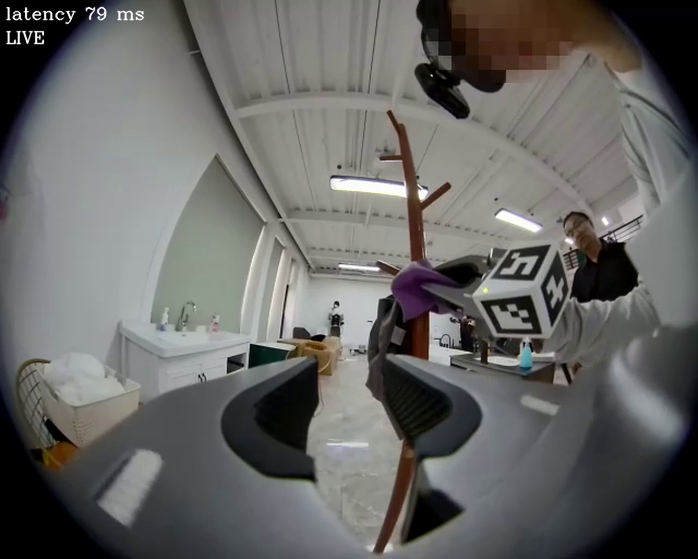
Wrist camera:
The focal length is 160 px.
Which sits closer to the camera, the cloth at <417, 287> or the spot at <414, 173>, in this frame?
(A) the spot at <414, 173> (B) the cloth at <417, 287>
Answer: (B) the cloth at <417, 287>
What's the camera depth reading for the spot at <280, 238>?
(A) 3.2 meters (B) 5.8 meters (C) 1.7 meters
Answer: (A) 3.2 meters
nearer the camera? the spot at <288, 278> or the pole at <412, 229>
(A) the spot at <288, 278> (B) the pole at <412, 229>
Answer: (B) the pole at <412, 229>
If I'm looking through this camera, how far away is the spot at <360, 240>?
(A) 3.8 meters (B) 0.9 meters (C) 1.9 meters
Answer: (A) 3.8 meters
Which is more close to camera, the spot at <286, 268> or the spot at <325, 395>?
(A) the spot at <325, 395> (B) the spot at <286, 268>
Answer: (A) the spot at <325, 395>
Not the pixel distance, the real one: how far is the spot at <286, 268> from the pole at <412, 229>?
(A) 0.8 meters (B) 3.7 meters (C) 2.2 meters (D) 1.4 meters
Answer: (B) 3.7 meters
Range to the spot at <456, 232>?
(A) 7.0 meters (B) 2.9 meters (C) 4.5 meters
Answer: (B) 2.9 meters
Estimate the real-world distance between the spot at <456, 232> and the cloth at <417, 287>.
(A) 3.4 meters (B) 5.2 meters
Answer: (A) 3.4 meters
